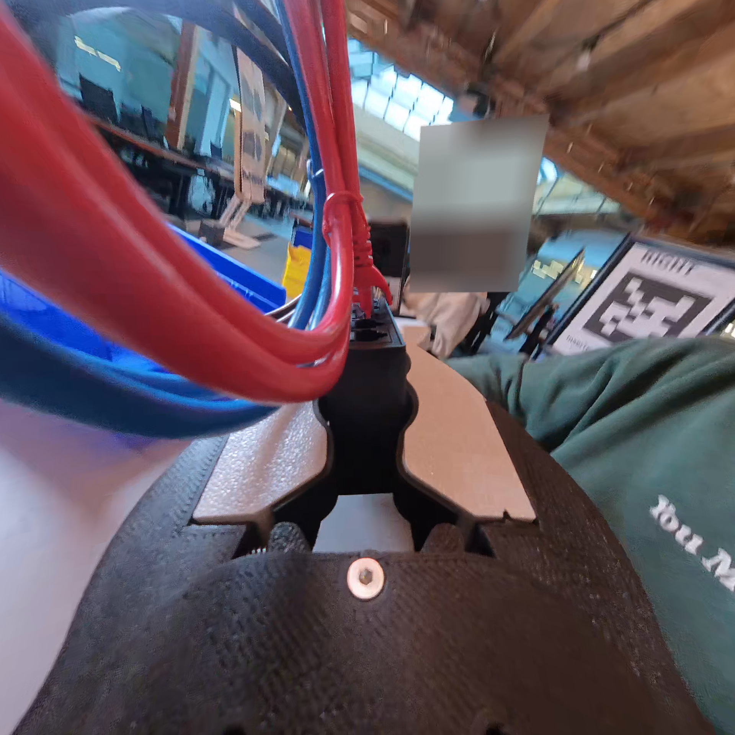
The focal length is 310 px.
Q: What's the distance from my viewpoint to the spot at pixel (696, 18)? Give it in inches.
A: 99.8 inches
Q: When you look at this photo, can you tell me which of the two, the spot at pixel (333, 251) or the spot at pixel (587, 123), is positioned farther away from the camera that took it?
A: the spot at pixel (587, 123)
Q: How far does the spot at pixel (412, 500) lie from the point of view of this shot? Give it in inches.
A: 2.8 inches
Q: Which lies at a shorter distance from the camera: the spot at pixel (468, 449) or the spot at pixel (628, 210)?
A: the spot at pixel (468, 449)
